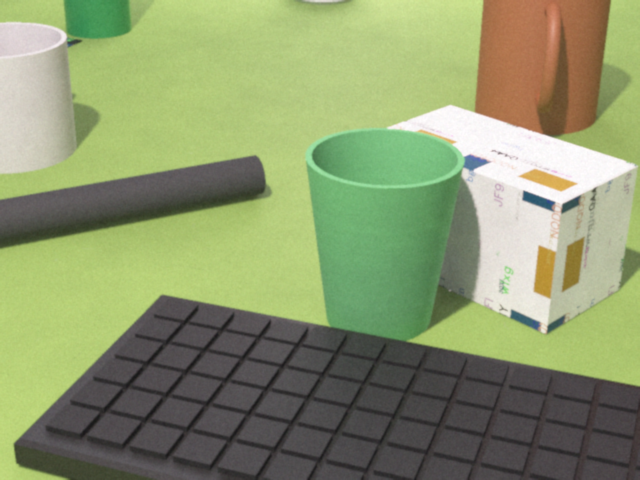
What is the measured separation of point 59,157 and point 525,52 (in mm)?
328

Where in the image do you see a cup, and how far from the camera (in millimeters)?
(382, 225), 498 millimeters

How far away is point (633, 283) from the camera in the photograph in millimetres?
595

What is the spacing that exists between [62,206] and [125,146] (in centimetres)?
14.5

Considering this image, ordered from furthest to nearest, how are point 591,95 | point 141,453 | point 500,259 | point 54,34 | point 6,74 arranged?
point 591,95
point 54,34
point 6,74
point 500,259
point 141,453

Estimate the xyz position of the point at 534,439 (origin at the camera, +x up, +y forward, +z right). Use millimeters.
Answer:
(-81, 447, 87)

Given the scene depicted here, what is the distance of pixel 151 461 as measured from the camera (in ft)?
1.414

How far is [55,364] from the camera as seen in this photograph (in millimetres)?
518

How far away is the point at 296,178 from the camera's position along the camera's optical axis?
718 millimetres

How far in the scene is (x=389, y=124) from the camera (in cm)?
80.9

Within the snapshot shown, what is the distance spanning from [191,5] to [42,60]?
426 millimetres

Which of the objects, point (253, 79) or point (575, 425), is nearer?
point (575, 425)

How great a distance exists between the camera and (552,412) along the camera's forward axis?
18.05 inches

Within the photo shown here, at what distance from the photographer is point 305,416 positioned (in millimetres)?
454

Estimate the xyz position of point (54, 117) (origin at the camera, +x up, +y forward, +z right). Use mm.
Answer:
(80, 722, -174)

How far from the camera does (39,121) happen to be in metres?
0.714

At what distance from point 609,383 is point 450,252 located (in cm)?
12.3

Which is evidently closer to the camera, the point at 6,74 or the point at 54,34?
the point at 6,74
